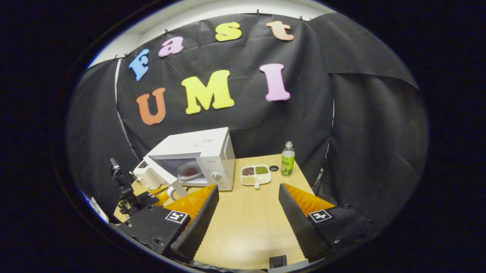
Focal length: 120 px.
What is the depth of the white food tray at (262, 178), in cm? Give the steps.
Real size ≈ 16.1 cm
Edges: (240, 176), (271, 176)
Size in pixels = 271 - 240 = 31 px
Depth = focal length * real size / size in pixels = 120 * 16.1 / 31 = 62.3 cm
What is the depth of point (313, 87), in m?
0.683
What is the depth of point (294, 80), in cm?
68.5
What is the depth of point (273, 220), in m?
0.352
